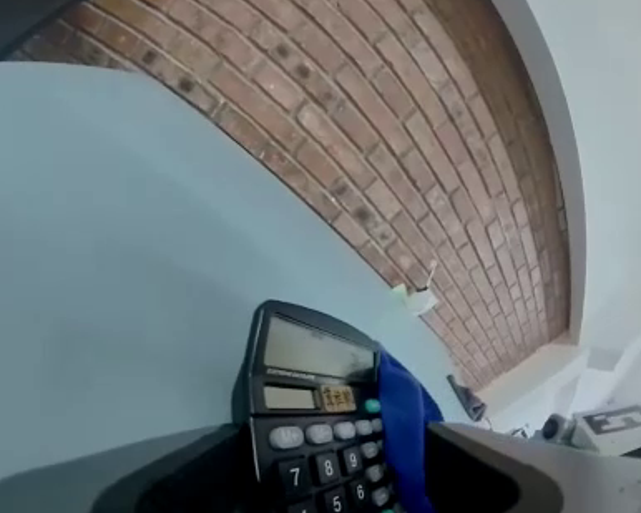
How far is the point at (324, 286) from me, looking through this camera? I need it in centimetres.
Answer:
Roughly 34.4 cm
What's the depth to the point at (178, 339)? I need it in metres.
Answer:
Roughly 0.120 m
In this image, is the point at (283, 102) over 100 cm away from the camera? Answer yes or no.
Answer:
No
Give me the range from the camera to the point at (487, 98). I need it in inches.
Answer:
Roughly 21.8 in
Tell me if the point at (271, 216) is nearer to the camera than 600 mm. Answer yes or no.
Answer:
Yes
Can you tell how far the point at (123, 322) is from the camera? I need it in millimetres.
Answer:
Roughly 102 mm
